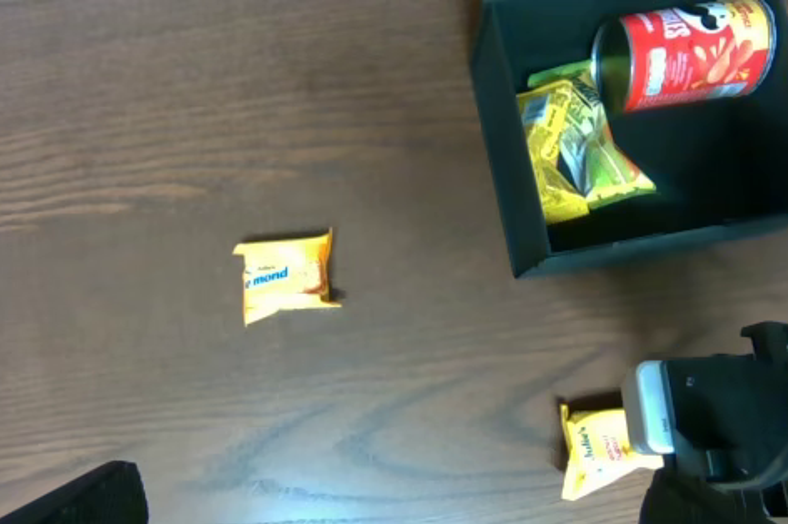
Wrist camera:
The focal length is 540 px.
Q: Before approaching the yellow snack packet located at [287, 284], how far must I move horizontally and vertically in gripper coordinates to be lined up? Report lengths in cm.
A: Move 7.3 centimeters to the left and 8.9 centimeters down.
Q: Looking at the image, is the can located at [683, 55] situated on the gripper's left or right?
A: Right.
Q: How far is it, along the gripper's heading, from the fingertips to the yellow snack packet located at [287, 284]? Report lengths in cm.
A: Looks like 28.5 centimeters.
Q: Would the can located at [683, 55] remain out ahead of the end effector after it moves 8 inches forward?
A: Yes.
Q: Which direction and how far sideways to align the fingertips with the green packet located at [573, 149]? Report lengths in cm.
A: Just about 13.6 centimeters to the right.
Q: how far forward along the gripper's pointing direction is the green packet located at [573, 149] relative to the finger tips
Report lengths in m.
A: 0.340 meters forward.
